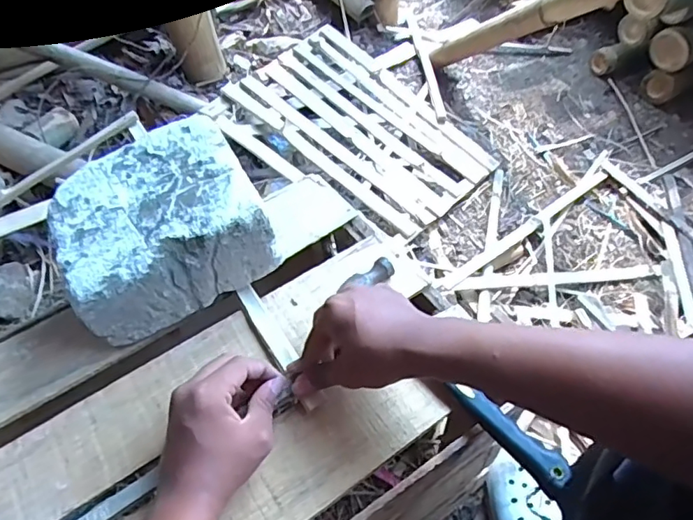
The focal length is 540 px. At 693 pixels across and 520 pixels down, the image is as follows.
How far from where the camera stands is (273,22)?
1330 millimetres

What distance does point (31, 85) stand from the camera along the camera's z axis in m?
1.164

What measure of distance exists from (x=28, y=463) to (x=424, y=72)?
108.7 cm

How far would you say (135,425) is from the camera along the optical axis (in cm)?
48.9

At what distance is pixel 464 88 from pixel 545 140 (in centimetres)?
23.0

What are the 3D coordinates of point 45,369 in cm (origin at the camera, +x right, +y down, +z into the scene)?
(-29.8, 10.8, 53.3)

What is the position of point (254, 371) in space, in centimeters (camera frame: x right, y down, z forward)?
(-7.9, 9.6, 46.2)

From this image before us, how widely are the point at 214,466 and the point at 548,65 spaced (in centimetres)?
128.6

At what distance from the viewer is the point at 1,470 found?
0.470 metres

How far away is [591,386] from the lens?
1.106 feet

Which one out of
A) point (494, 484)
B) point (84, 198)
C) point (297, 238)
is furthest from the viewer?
point (494, 484)

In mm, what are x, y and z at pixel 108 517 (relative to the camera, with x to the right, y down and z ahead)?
(-196, 212, 443)

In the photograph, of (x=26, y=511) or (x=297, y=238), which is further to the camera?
(x=297, y=238)

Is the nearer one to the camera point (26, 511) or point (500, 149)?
point (26, 511)

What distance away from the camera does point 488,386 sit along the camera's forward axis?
382mm

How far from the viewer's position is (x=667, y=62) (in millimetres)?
1199

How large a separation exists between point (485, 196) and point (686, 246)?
38.1cm

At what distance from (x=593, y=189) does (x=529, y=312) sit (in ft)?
1.096

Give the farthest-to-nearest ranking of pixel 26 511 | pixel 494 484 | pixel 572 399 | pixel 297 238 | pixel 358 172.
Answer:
pixel 358 172 → pixel 494 484 → pixel 297 238 → pixel 26 511 → pixel 572 399

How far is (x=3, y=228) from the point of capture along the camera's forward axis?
0.848 metres

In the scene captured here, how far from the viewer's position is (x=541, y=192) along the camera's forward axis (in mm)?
1104

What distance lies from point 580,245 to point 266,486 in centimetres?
81.1

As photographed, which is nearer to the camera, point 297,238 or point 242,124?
point 297,238
